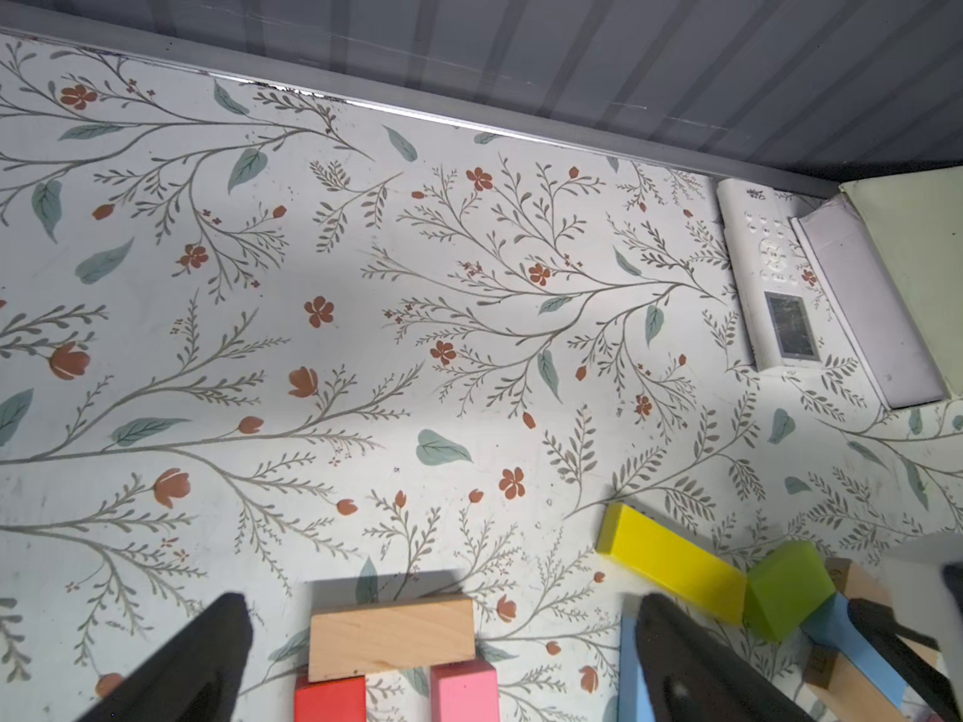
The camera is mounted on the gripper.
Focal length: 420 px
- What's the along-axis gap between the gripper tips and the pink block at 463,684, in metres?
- 0.05 metres or so.
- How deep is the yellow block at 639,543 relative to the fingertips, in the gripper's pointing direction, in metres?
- Close to 0.11 metres.
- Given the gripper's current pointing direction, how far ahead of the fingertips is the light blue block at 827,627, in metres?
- 0.10 metres more.
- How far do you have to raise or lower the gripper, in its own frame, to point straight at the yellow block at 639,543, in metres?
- The up/down offset of the yellow block at 639,543 from the tool axis, in the gripper frame, is 0.10 metres down.
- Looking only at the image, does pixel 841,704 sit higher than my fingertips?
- No.
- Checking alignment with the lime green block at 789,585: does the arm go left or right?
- That's right.
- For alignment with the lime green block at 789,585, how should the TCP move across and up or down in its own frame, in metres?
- The gripper should go 0.21 metres to the right and 0.13 metres down.
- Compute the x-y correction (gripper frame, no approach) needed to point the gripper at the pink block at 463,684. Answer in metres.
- The alignment correction needed for the pink block at 463,684 in the gripper frame is 0.01 metres to the right and 0.12 metres down.
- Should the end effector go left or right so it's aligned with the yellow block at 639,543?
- My answer: right.
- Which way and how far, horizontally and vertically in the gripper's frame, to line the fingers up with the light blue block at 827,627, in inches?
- To line the gripper up with the light blue block at 827,627 in its own frame, it should move 9 inches to the right and 6 inches down.
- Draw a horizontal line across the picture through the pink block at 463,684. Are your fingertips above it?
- Yes.
